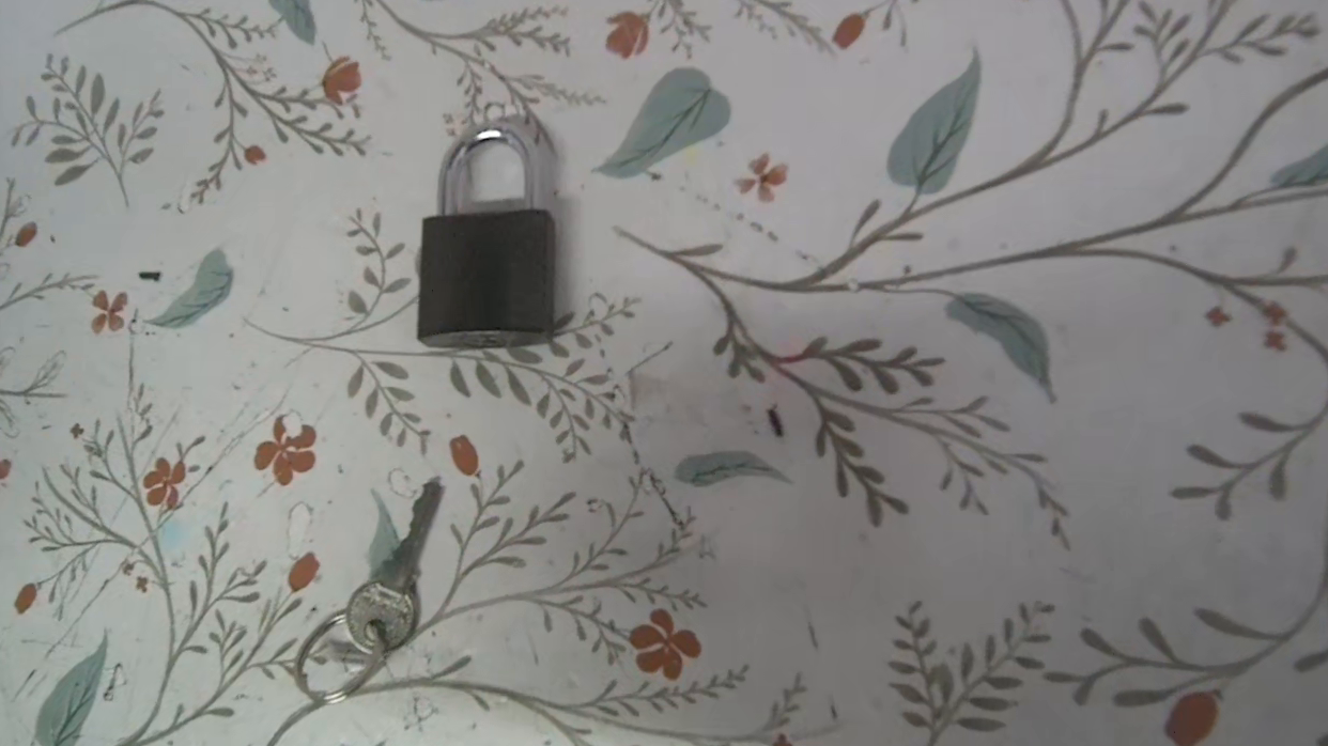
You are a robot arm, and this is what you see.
To grasp the padlock at 483,306, the gripper must open about 32 millimeters.
The estimate for the length of the padlock at 483,306 is 53 millimeters.
The padlock at 483,306 sits 165 millimeters from the camera.
From the viewpoint of this photo, the small silver key at 383,608 is 167 millimeters away.
